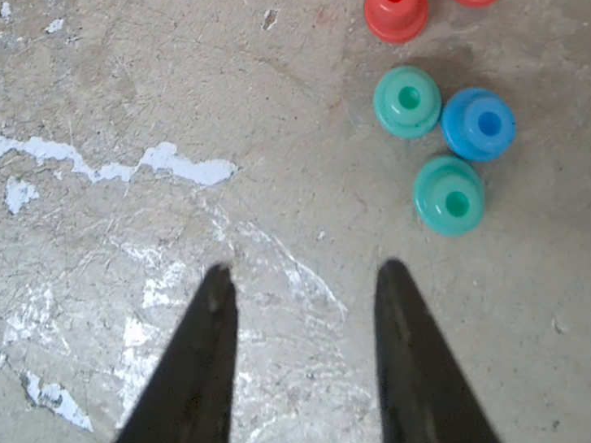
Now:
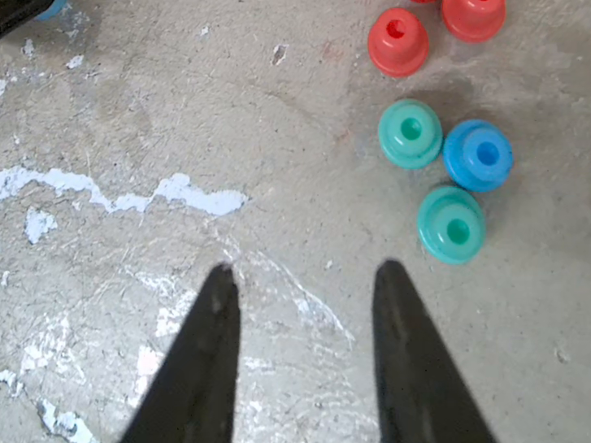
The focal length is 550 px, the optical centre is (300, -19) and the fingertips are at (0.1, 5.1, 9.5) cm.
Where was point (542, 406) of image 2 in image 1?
[538, 377]
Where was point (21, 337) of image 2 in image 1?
[3, 309]
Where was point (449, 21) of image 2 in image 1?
out of view
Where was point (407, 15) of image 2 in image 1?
out of view
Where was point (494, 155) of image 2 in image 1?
[496, 125]
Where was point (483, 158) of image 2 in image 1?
[484, 128]
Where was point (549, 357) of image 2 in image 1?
[547, 328]
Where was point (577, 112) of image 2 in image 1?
[581, 80]
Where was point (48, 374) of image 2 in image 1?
[31, 345]
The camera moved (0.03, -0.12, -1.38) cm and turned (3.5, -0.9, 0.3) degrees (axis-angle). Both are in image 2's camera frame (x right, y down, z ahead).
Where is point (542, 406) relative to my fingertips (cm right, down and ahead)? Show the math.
Match in image 1: (538, 377)
Lens distortion: small, but non-square pixels can throw off triangulation
Depth by eye ≈ 20.2 cm
Right of the camera ≈ 8.9 cm
Down from the camera ≈ 14.6 cm
From the fingertips = (right, down, depth) - fingertips = (8.9, 14.6, 20.2) - (0.1, 5.1, 9.5) = (8.8, 9.5, 10.7) cm
Would closing now pinch that exact spot? no
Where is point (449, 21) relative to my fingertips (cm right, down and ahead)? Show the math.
Match in image 1: out of view, so can't triangulate
Depth by eye ≈ 22.8 cm
Right of the camera ≈ 6.2 cm
Down from the camera ≈ 1.5 cm
From the fingertips = (right, down, depth) - fingertips = (6.2, 1.5, 22.8) - (0.1, 5.1, 9.5) = (6.1, -3.6, 13.3) cm
Would closing now pinch that exact spot? no
